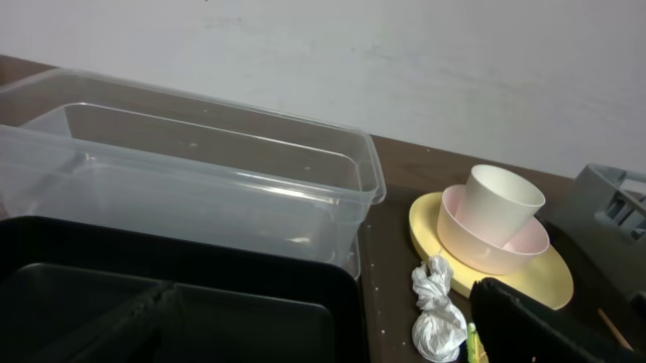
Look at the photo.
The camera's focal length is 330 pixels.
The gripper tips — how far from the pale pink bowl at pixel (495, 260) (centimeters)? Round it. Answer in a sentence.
The gap from the gripper tips to the pale pink bowl at pixel (495, 260) is around 30 cm.
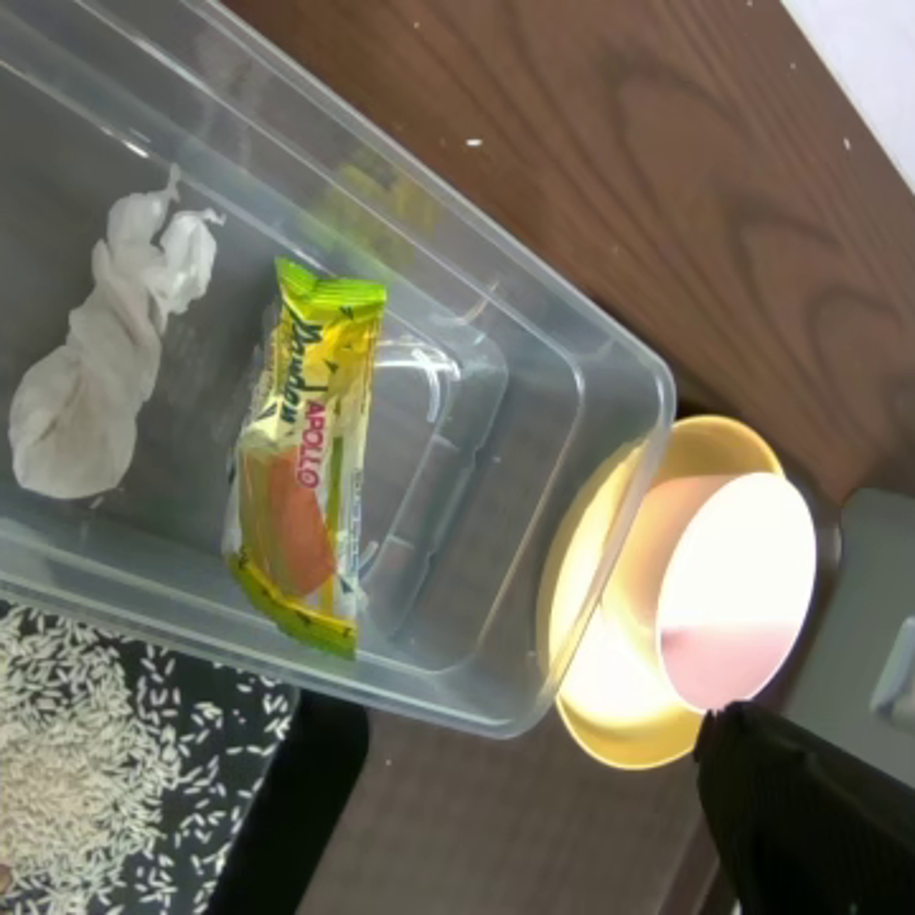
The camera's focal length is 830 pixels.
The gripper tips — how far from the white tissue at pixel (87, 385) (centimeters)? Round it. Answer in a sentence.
The gap from the gripper tips to the white tissue at pixel (87, 385) is around 18 cm.
